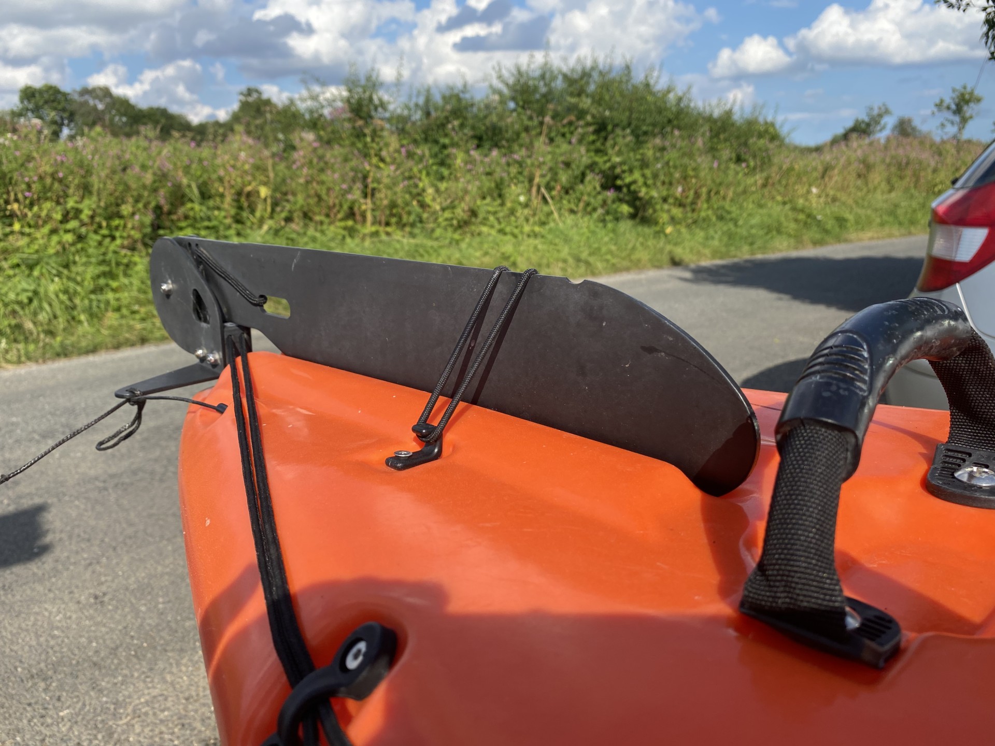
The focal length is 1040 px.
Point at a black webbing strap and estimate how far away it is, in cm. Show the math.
Pixel: (804, 532)
Edge pixels: (794, 621), (814, 422)
Apparent size = √((814 - 794)² + (621 - 422)²) = 200 px
Physical size ≈ 8.6 cm
Depth = focal length × physical size / apparent size = 1040 × 8.6 / 200 = 44.7 cm
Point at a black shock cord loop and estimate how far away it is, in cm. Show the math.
Pixel: (475, 360)
Edge pixels: (422, 440), (525, 271)
Apparent size = √((525 - 422)² + (440 - 271)²) = 198 px
Physical size ≈ 11.9 cm
Depth = focal length × physical size / apparent size = 1040 × 11.9 / 198 = 62.5 cm
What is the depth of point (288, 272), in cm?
78.8
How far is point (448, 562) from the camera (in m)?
0.50
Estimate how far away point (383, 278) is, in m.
0.71
